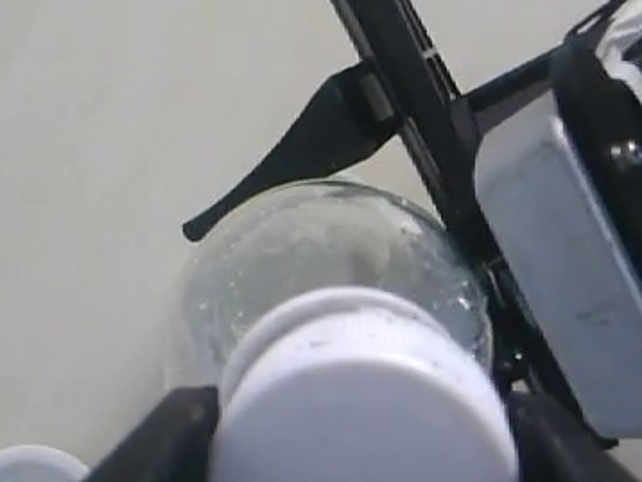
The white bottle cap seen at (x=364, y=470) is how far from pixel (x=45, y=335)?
27.9 centimeters
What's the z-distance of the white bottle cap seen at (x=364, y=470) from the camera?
10.0 centimeters
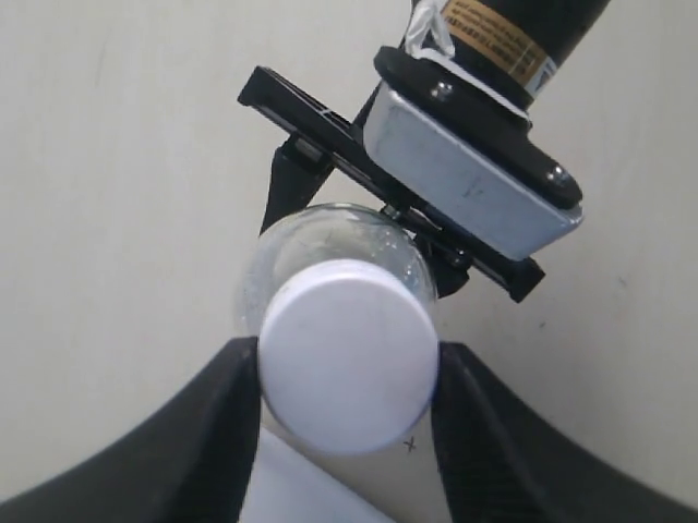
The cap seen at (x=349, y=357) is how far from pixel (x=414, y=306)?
1.7 centimeters
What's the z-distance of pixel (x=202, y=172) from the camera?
37.6 centimeters
